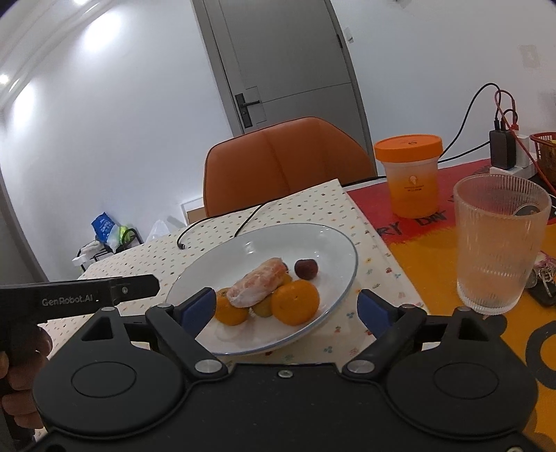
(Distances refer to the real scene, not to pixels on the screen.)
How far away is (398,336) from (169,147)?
190.5 cm

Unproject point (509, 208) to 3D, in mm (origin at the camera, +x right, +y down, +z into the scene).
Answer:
(207, -20, 174)

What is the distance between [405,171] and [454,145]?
70.6 cm

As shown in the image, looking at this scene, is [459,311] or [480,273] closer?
[459,311]

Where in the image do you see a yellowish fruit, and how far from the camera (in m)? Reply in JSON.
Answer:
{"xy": [262, 308], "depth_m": 0.239}

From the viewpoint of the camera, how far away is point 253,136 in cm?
72.7

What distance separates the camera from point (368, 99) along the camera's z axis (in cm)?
147.1

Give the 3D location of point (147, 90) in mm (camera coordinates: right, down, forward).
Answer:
(-987, -992, 1464)

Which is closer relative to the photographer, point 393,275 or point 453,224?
point 393,275

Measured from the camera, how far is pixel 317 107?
158.8cm

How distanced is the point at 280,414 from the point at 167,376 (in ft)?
0.091

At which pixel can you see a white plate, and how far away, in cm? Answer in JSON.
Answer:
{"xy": [334, 243], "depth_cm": 28.9}

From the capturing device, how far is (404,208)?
13.88 inches

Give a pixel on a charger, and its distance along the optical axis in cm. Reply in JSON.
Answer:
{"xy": [502, 149], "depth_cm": 31.7}

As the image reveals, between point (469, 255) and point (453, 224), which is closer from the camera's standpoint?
point (469, 255)

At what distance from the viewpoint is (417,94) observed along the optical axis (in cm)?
90.2

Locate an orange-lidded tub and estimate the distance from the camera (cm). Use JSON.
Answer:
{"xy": [410, 173], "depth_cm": 31.8}

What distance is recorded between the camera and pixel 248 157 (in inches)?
27.29

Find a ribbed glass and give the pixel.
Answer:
(500,243)

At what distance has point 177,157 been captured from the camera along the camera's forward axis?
1.683 metres

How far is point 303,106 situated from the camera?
1.583 meters

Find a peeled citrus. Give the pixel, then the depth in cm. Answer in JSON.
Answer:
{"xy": [259, 282], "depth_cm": 22.8}

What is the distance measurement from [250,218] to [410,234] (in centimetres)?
31.0
